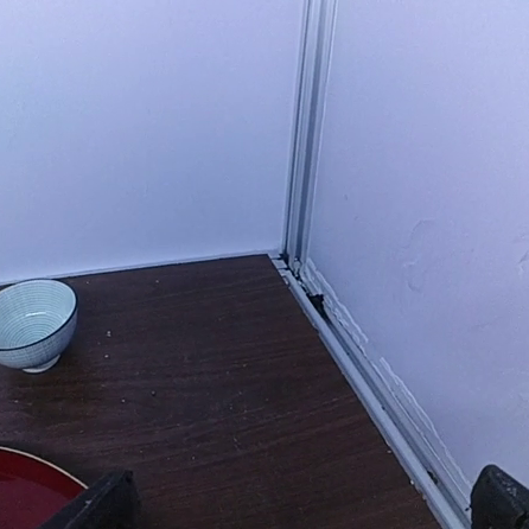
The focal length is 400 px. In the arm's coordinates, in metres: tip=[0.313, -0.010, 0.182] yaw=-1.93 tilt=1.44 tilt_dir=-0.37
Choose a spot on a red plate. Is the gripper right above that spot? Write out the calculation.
Red plate: at (7, 491)
Spot straight below the gripper: below the picture
Error right in the picture ≈ -0.206 m
Error up in the picture ≈ 0.054 m
Picture right, in the arm's axes = (cos(yaw), sin(yaw)) = (cos(-1.93), sin(-1.93)) = (-0.352, -0.936)
Picture up, in the arm's axes = (-sin(yaw), cos(yaw)) = (0.936, -0.352)
Move = error right × picture right + error up × picture up = -0.206 × (-0.352, -0.936) + 0.054 × (0.936, -0.352) = (0.123, 0.174) m
Goal = tip + move = (0.313, -0.010) + (0.123, 0.174) = (0.436, 0.164) m
Length of the move = √(0.123² + 0.174²) = 0.213 m
Lined up (within 0.02 m)? 0.213 ≥ 0.02, so no
